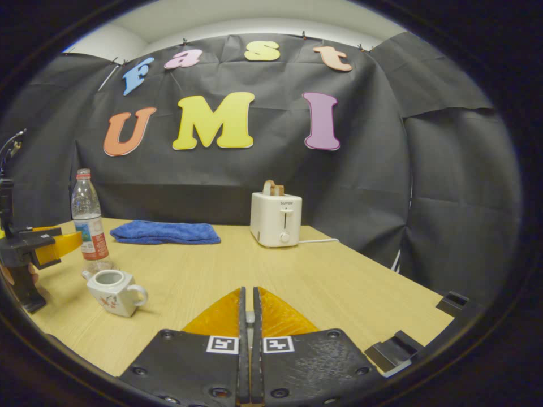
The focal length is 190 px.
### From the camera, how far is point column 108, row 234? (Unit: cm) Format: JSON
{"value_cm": 42.3}

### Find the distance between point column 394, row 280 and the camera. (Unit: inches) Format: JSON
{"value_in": 11.8}

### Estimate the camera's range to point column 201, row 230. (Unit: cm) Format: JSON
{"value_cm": 57.0}

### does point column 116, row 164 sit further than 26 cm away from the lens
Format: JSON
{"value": true}

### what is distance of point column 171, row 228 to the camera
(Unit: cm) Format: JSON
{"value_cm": 52.6}

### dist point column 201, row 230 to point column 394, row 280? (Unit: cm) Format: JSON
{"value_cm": 58.4}

